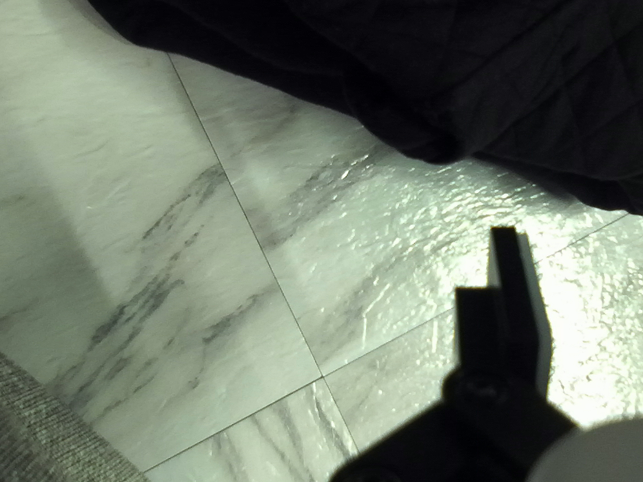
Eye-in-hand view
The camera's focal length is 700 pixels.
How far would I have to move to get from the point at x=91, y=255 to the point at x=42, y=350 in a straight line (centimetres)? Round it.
4
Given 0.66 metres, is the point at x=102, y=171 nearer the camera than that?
yep
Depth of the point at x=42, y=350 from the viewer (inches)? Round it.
10
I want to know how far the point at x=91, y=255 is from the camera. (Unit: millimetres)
269
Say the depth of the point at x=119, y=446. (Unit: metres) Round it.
0.27
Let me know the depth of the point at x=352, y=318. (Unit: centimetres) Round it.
29
